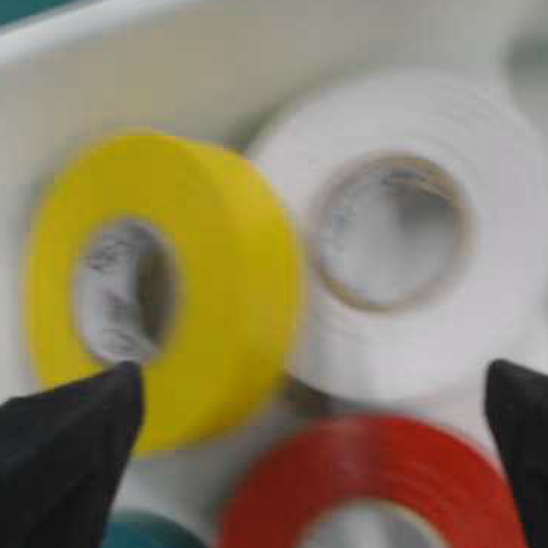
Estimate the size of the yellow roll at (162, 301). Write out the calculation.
Actual size ≈ 6.4 cm
Edges: (162, 135), (162, 450)
Size in the image = 450 - 135 = 315 px
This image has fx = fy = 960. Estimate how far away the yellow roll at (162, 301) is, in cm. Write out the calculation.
Depth = focal length · actual size / size in the image = 960 · 6.4 / 315 = 19.5 cm
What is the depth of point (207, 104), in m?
0.232
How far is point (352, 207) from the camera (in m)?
0.209
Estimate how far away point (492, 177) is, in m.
0.195
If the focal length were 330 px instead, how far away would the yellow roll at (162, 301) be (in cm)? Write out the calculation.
Depth = focal length · actual size / size in the image = 330 · 6.4 / 315 = 6.7 cm
